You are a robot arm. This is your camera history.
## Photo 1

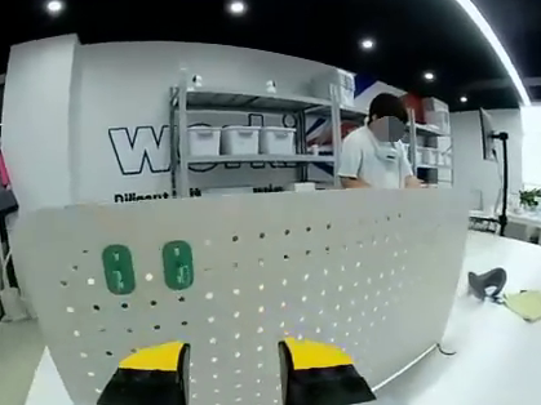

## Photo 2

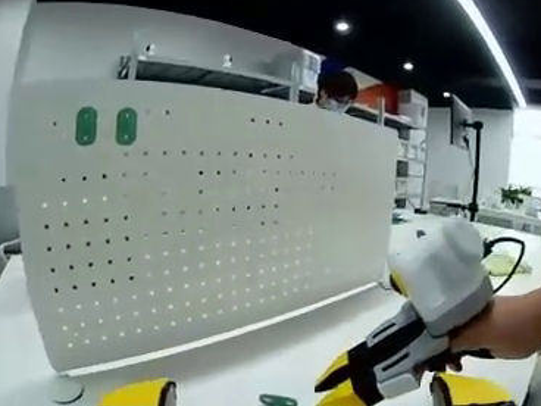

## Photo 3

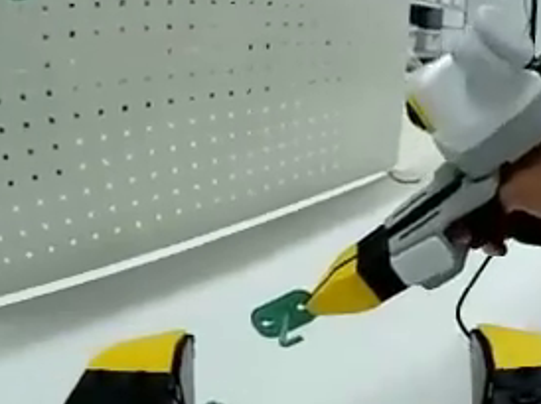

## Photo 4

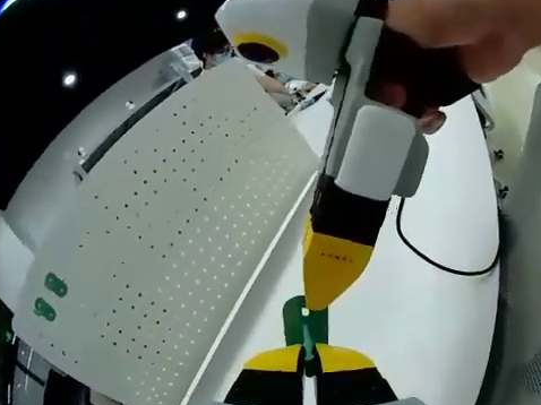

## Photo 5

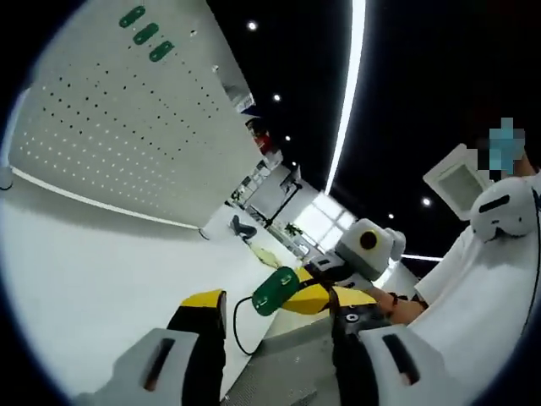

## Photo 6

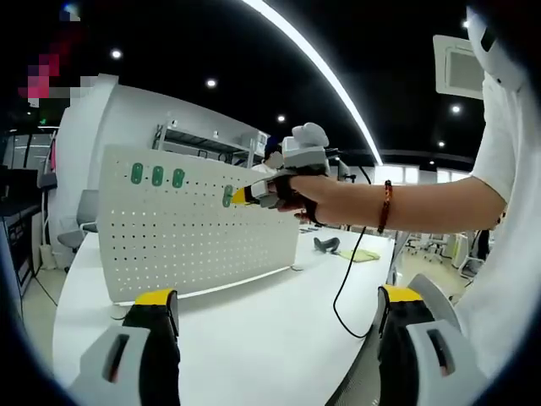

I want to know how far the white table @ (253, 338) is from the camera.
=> 0.30 meters.
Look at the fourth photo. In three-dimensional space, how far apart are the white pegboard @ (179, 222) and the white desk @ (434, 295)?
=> 0.40 meters.
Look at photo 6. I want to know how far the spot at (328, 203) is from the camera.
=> 0.23 meters.
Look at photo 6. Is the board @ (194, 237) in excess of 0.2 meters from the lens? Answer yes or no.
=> Yes.
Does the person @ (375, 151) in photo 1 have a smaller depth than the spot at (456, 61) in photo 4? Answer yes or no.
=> No.
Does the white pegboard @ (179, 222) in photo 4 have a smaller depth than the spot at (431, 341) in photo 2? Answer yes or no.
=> No.
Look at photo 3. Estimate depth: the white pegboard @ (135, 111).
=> 0.40 meters.
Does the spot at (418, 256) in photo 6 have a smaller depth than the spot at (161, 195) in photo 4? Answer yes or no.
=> No.
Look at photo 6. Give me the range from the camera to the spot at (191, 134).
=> 2.11 meters.
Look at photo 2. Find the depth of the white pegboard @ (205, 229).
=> 0.42 meters.
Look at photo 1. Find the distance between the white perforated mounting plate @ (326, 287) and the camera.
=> 0.29 meters.
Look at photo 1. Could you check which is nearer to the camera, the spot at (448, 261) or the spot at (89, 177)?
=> The spot at (448, 261).
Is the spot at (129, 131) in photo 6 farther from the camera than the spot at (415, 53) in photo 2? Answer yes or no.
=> No.
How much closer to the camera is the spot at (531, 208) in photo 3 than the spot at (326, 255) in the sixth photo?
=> 0.79 meters.
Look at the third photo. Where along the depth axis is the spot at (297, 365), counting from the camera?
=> 0.33 meters.
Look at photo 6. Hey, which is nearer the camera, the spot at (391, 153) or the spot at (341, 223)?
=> The spot at (341, 223).
